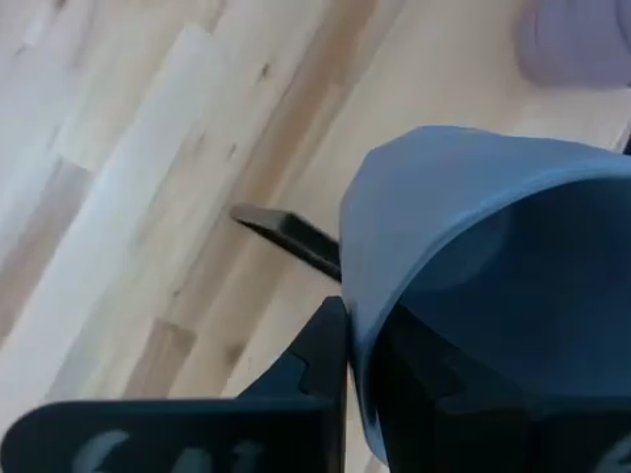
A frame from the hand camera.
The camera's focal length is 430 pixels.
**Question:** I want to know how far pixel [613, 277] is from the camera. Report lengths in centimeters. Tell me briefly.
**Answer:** Estimated at 12.8 centimeters.

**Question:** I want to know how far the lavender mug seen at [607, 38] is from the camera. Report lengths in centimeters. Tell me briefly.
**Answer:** Estimated at 22.7 centimeters.

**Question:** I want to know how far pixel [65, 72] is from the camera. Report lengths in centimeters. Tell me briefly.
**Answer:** Estimated at 32.4 centimeters.

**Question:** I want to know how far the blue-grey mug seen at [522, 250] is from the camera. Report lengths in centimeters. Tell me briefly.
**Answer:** Estimated at 15.0 centimeters.

